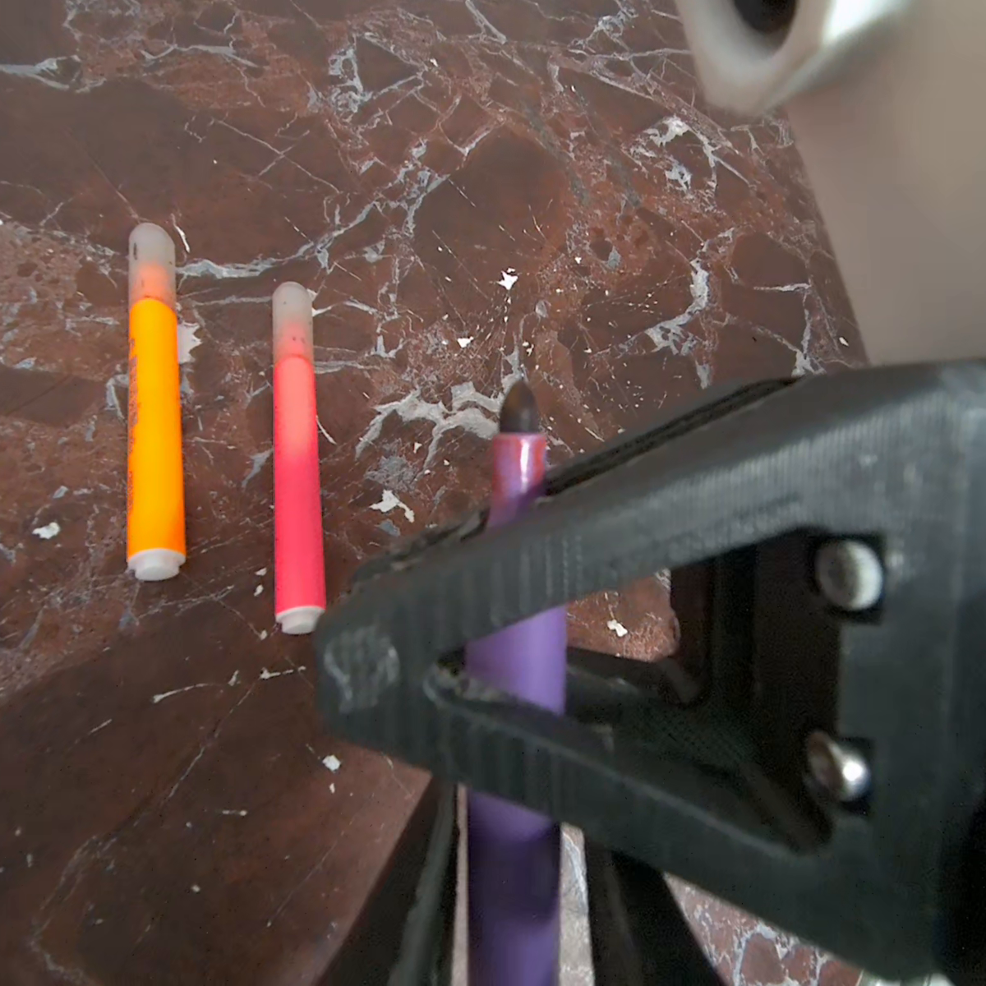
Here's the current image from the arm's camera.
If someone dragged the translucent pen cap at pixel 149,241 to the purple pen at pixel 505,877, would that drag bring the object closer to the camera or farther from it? closer
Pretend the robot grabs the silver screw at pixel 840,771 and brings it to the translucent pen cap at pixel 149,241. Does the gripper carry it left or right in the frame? left
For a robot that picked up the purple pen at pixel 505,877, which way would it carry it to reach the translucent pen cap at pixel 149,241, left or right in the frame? left
